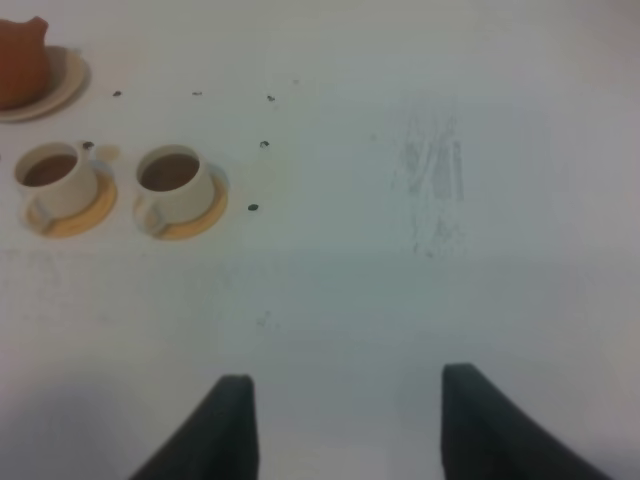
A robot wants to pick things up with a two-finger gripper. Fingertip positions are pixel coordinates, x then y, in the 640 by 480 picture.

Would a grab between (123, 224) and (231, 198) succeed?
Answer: Yes

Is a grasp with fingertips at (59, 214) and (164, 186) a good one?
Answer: No

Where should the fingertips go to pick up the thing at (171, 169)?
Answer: [[124, 214], [225, 178]]

